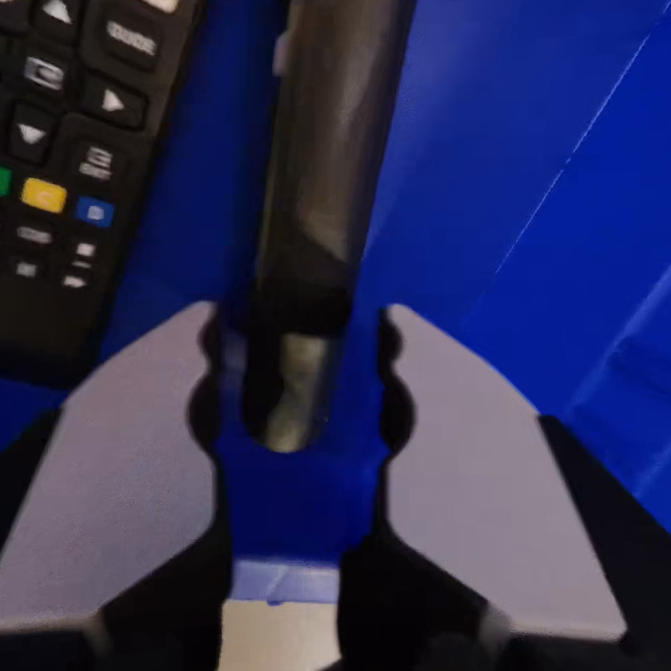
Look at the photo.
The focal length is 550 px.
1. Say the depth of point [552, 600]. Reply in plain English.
Point [552, 600] is at a depth of 6.6 cm.
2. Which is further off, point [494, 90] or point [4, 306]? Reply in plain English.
Of point [494, 90] and point [4, 306], the more remote from the camera is point [494, 90].
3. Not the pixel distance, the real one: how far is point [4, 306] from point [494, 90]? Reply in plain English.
The 3D distance between point [4, 306] and point [494, 90] comes to 14.4 cm.
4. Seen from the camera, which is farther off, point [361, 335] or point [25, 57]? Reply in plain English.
Looking at point [361, 335] and point [25, 57], the one further back is point [361, 335].
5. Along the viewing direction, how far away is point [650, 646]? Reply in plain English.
The distance between the lens and point [650, 646] is 6.2 cm.
